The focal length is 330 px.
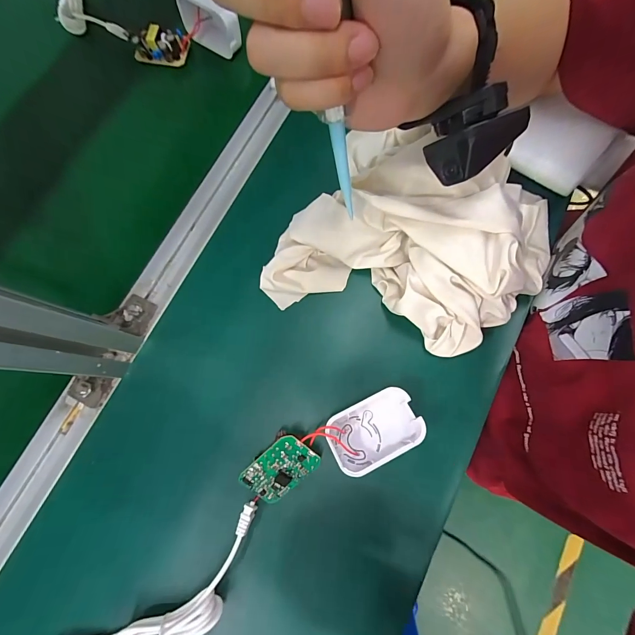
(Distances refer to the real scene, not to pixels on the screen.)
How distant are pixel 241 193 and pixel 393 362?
0.22 m

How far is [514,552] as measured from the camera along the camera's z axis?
38.20 inches

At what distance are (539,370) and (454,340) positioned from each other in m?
0.10

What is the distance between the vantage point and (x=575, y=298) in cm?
27.5

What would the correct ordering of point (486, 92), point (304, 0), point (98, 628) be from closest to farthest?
point (304, 0), point (486, 92), point (98, 628)

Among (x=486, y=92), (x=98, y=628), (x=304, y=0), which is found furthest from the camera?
(x=98, y=628)

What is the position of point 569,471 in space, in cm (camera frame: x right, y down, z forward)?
(21.9, 13.3, 28.3)

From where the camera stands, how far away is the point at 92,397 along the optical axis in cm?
28.4

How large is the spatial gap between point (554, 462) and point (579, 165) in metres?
0.27

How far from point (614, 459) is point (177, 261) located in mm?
397

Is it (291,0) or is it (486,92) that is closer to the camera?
(291,0)

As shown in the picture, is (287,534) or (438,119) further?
(287,534)

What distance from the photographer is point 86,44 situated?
1.352ft

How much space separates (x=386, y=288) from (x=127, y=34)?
42.1 cm

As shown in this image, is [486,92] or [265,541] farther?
[265,541]

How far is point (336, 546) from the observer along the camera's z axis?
26.0 centimetres

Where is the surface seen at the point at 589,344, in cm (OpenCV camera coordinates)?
(22.9, 2.2, 27.4)

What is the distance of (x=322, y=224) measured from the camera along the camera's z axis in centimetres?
28.3

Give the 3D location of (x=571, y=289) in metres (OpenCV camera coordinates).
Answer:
(0.211, -0.023, 0.270)

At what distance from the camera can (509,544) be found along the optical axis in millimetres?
986

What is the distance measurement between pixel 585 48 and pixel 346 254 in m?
0.23

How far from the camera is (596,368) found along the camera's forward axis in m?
0.27

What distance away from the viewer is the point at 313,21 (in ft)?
0.41
